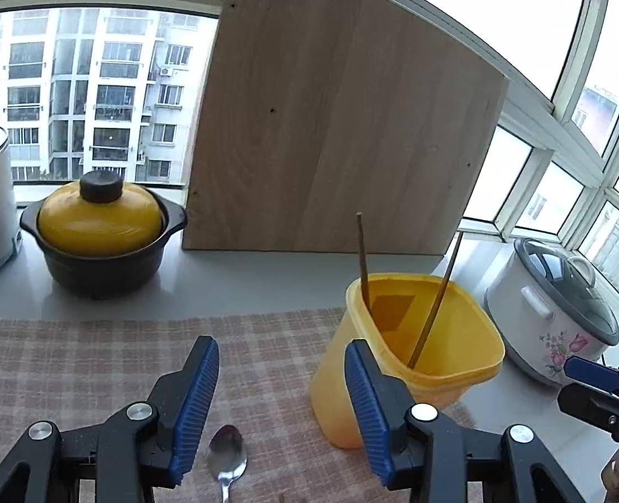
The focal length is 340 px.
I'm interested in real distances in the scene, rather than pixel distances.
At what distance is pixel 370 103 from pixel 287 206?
195mm

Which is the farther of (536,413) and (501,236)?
(501,236)

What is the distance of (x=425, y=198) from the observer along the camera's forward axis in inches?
23.85

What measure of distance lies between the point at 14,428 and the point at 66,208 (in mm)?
226

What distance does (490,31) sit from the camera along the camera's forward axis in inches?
22.79

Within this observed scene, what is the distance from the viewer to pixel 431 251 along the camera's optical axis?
2.297ft

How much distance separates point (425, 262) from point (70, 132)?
0.688m

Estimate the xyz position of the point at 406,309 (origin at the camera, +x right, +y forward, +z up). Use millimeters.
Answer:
(100, 336, -58)

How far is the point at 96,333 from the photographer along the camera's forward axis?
0.295m

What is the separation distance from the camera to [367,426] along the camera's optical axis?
84mm

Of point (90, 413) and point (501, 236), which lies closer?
point (90, 413)

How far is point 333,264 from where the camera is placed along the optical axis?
0.549 m

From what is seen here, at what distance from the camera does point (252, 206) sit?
1.534ft

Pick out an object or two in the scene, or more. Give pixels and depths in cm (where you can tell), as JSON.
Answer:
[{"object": "yellow tub", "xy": [412, 382]}, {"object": "metal spoon", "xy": [227, 471], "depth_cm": 23.4}, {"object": "wooden board", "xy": [334, 132], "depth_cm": 46.0}, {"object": "yellow-lidded pot", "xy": [100, 237], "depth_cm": 29.3}]

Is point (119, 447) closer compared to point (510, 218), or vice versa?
point (119, 447)

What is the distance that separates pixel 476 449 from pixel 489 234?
1.051 meters

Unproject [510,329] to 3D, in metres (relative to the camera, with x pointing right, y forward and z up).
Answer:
(0.326, 0.473, -0.122)

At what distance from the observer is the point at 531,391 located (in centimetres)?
44.4
